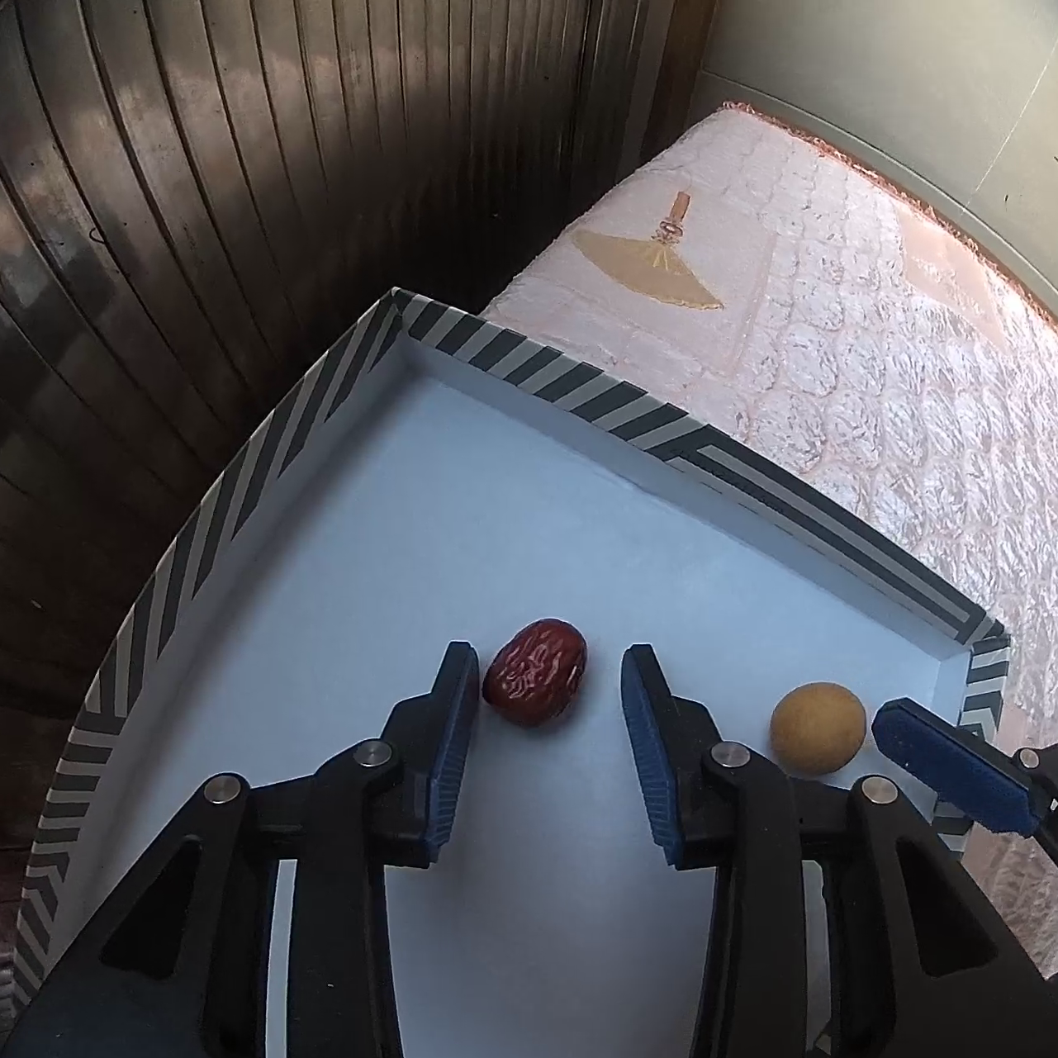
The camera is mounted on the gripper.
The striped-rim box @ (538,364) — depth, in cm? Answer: approx. 13.3 centimetres
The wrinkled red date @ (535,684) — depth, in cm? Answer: approx. 11.5 centimetres
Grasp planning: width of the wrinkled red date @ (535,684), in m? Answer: approx. 0.028 metres
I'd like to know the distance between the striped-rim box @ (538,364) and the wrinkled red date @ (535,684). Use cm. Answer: approx. 8.3 centimetres
